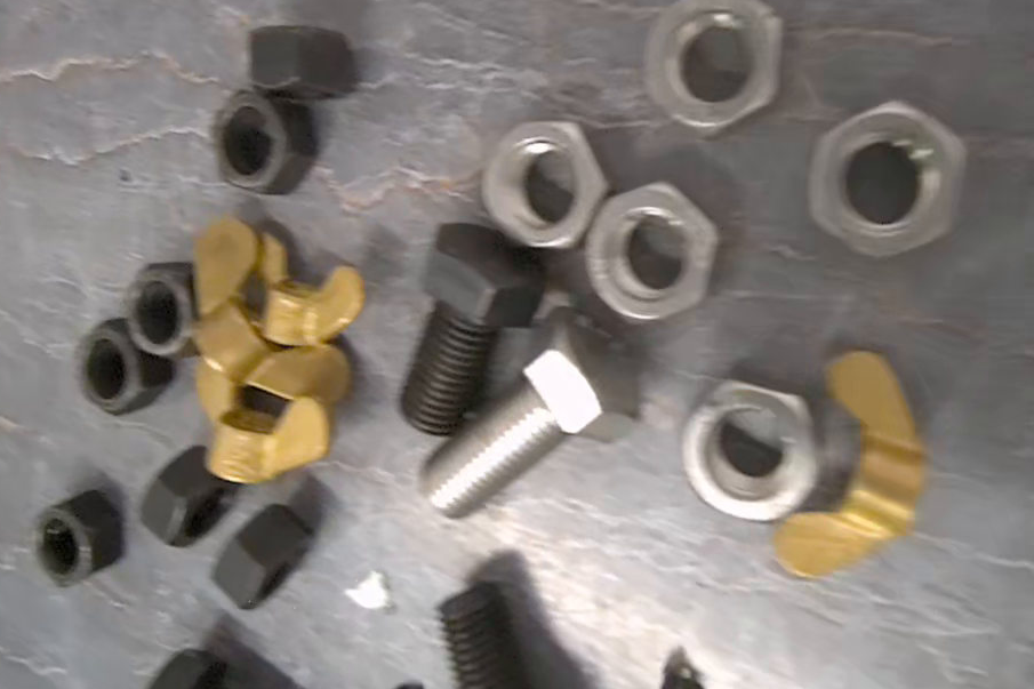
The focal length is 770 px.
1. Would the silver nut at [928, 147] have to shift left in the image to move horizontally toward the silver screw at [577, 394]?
yes
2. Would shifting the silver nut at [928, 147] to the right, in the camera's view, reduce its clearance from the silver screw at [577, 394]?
no
